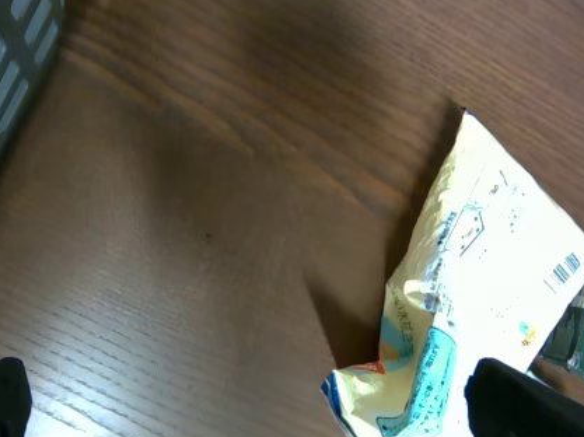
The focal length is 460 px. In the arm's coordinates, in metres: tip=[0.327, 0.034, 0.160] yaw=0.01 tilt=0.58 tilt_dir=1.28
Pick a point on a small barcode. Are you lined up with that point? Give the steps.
Small barcode: at (566, 268)
Spot straight below the gripper: (184, 309)
Gap right in the image ≈ 0.218 m
Gap up in the image ≈ 0.027 m
Image right, in the arm's axes = (cos(yaw), sin(yaw)) = (cos(0.01), sin(0.01)) = (1.000, 0.010)
Image up, in the arm's axes = (-sin(yaw), cos(yaw)) = (-0.010, 1.000)
Move = gap right · image right + gap up · image up = 0.218 · (1.000, 0.010) + 0.027 · (-0.010, 1.000) = (0.218, 0.029) m
New position = tip + move = (0.327, 0.034) + (0.218, 0.029) = (0.545, 0.063) m
Length of the move = √(0.218² + 0.029²) = 0.220 m
Lined up (within 0.02 m)? 0.220 ≥ 0.02, so no
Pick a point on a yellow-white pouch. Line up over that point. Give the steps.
Yellow-white pouch: at (500, 261)
Spot straight below the gripper: (184, 309)
Gap right in the image ≈ 0.168 m
Gap up in the image ≈ 0.030 m
Image right, in the arm's axes = (cos(yaw), sin(yaw)) = (cos(0.01), sin(0.01)) = (1.000, 0.010)
Image up, in the arm's axes = (-sin(yaw), cos(yaw)) = (-0.010, 1.000)
Move = gap right · image right + gap up · image up = 0.168 · (1.000, 0.010) + 0.030 · (-0.010, 1.000) = (0.168, 0.032) m
New position = tip + move = (0.327, 0.034) + (0.168, 0.032) = (0.495, 0.066) m
Length of the move = √(0.168² + 0.032²) = 0.171 m
Lined up before the move (within 0.02 m)? 0.171 ≥ 0.02, so no
